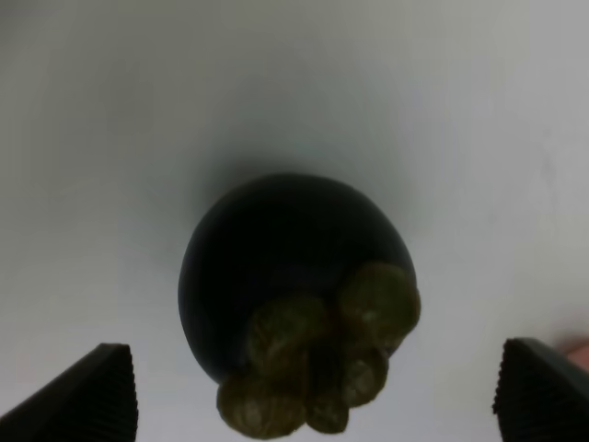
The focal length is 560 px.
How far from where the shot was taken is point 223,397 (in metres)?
0.12

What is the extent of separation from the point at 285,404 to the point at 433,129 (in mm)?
88

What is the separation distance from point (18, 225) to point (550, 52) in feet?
0.53

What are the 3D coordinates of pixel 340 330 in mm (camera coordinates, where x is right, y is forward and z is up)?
(10, 120, -24)

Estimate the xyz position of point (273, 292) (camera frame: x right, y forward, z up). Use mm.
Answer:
(-4, 121, -16)

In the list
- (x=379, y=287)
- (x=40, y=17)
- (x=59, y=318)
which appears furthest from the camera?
(x=59, y=318)

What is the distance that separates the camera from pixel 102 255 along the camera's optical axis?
174 millimetres

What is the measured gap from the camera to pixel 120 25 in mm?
154

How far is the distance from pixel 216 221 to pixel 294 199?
2.1cm

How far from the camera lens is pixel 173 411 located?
190 mm

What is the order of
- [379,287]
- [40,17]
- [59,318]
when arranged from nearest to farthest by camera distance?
1. [379,287]
2. [40,17]
3. [59,318]

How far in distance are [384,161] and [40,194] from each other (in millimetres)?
103

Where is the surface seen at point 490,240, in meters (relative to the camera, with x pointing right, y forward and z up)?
(0.060, 0.171, -0.007)

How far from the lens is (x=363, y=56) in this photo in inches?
6.12

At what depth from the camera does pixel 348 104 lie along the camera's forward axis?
159 millimetres

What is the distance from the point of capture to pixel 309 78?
0.515 feet

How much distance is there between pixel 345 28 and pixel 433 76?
0.03 m

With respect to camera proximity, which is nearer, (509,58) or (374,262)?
(374,262)

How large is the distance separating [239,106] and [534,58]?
82 millimetres

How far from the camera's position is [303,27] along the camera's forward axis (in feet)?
0.50

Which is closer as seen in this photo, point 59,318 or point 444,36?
point 444,36

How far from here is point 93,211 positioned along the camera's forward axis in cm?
17.0
